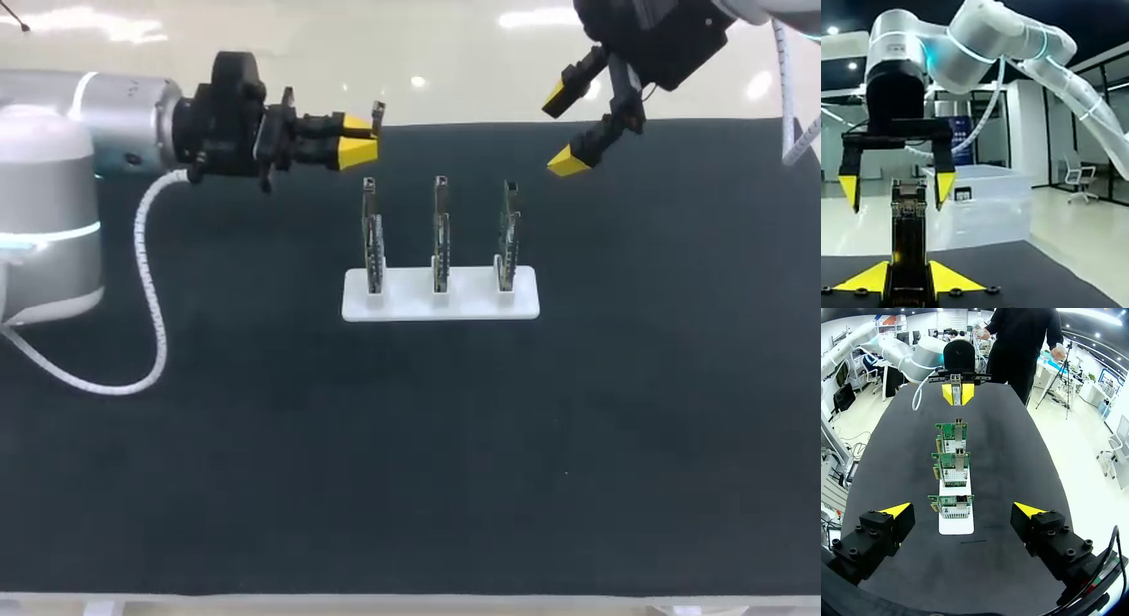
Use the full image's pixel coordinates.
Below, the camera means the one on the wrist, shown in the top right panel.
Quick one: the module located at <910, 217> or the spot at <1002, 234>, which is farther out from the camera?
the spot at <1002, 234>

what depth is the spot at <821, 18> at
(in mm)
~2600 mm

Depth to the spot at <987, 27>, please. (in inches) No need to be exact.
~15 in

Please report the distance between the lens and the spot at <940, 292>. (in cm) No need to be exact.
~9 cm

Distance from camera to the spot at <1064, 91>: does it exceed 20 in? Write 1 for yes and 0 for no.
1

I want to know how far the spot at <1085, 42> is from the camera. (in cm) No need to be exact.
~398 cm

